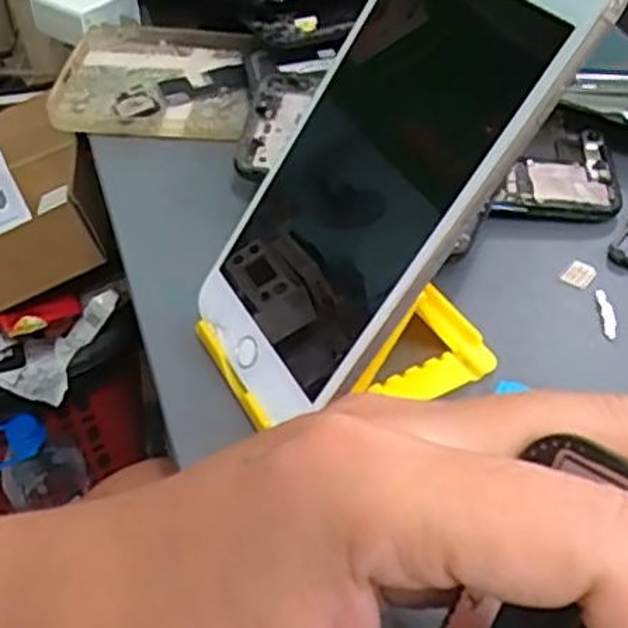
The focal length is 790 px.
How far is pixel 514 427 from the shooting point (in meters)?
0.157

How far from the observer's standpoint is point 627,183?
33.0 centimetres

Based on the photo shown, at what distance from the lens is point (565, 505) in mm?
132

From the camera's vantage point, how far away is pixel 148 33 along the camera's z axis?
42.9 centimetres

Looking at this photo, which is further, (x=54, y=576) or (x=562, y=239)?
(x=562, y=239)

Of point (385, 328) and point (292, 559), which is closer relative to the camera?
point (292, 559)

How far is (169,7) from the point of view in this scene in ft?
1.494

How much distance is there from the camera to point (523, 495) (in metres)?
0.132

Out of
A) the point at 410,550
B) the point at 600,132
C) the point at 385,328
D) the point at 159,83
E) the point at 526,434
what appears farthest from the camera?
the point at 159,83

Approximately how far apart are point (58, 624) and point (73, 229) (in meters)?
0.572

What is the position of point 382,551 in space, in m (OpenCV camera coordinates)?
(0.012, 0.040, 0.136)

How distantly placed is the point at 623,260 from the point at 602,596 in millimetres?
198

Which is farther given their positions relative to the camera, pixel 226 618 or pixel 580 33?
pixel 580 33

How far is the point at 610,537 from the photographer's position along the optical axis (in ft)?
0.422

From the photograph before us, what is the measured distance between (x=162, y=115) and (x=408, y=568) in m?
0.291

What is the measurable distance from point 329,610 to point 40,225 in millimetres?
611

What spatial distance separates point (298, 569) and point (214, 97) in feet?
0.966

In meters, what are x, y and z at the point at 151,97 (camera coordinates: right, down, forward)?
(-0.080, -0.106, 0.383)

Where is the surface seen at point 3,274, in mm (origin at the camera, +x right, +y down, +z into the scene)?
(-273, -35, 682)

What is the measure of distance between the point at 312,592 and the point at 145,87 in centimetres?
31.0

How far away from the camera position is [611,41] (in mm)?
346

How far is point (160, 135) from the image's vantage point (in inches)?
14.76

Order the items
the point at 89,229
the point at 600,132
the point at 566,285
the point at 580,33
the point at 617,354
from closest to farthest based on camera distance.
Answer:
1. the point at 580,33
2. the point at 617,354
3. the point at 566,285
4. the point at 600,132
5. the point at 89,229
